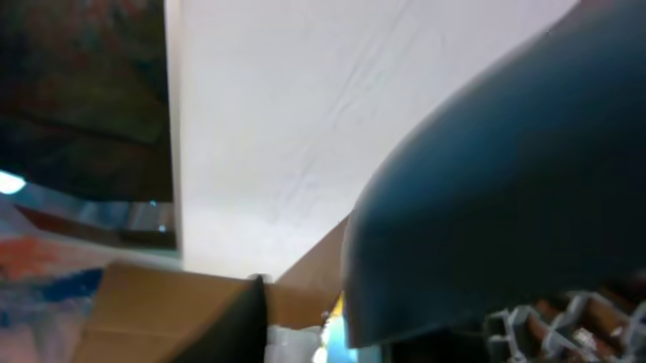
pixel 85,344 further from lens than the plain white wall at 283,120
Yes
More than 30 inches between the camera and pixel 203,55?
No
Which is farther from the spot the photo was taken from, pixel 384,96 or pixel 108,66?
Pixel 108,66
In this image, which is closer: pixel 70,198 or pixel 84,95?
Pixel 70,198
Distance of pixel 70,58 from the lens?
56.7 inches
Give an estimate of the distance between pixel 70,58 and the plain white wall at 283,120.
59.0 inches
